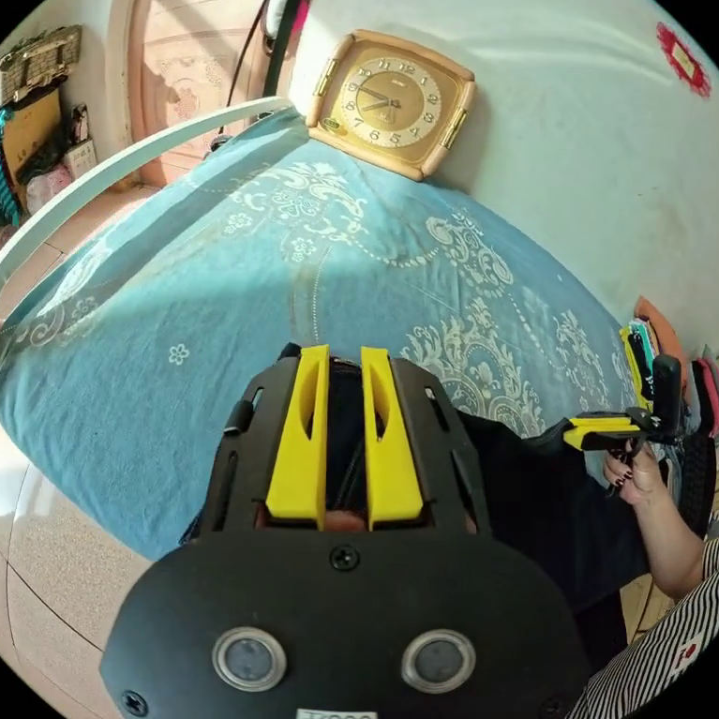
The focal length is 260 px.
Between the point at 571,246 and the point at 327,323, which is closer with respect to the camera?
the point at 327,323

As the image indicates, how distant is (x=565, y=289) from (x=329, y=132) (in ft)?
3.673

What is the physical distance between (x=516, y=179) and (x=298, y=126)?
0.893m

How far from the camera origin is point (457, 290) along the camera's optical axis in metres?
0.604

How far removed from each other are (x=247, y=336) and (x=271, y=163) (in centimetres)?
57.3

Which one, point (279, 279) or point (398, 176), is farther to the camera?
point (398, 176)

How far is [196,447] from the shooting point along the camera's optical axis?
269 millimetres

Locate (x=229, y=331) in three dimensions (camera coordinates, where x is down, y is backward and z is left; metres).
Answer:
(-0.041, -0.352, 0.189)

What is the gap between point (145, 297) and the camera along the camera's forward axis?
12.55 inches

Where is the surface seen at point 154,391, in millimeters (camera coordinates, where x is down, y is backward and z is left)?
(42, -275, 264)

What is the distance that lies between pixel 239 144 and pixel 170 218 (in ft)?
1.396

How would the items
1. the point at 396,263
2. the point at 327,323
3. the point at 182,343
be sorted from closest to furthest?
the point at 182,343, the point at 327,323, the point at 396,263

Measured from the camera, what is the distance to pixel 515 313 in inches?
26.07

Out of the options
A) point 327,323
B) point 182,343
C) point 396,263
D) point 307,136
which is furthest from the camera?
point 307,136

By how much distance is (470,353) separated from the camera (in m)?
0.530

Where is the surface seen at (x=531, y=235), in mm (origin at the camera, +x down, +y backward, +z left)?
(-564, -982, -799)

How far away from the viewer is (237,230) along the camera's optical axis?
0.442m

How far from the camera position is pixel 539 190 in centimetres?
81.4

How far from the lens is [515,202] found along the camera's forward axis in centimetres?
90.1

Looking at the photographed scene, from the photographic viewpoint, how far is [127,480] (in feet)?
0.710

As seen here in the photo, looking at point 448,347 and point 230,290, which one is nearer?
point 230,290

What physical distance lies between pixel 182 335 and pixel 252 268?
0.169 m

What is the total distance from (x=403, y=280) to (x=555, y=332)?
0.569 m
